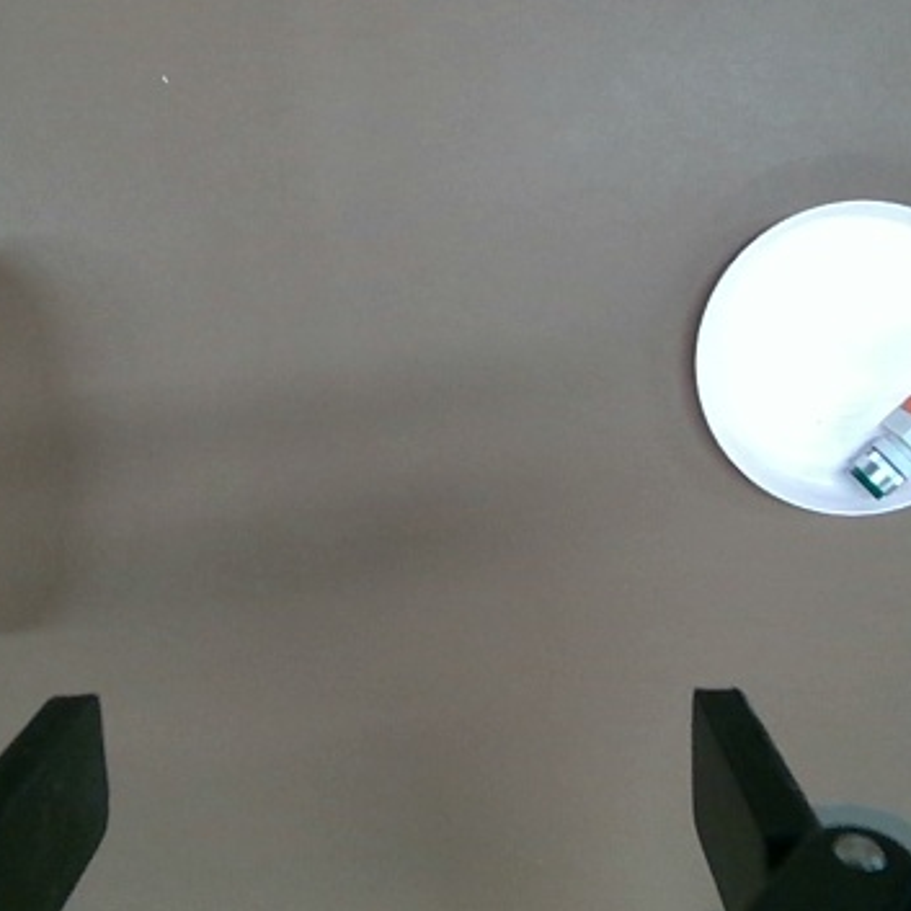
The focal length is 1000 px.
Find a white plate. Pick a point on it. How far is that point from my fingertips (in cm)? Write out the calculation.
Where the fingertips would meet: at (399, 710), depth ~ 16.4 cm
White plate: at (863, 303), depth ~ 58.4 cm
Ahead = object depth - fingertip depth = 58.4 - 16.4 = 42.0 cm
Right of the fingertips ~ 24.4 cm
Down from the fingertips ~ -8.6 cm
Straight-line distance = sqrt(ahead**2 + right**2 + down**2) = sqrt(42.0**2 + 24.4**2 + (-8.6)**2) = 49.3 cm
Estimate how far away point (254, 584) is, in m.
0.645
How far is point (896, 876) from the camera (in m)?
0.100
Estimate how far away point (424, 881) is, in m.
0.661
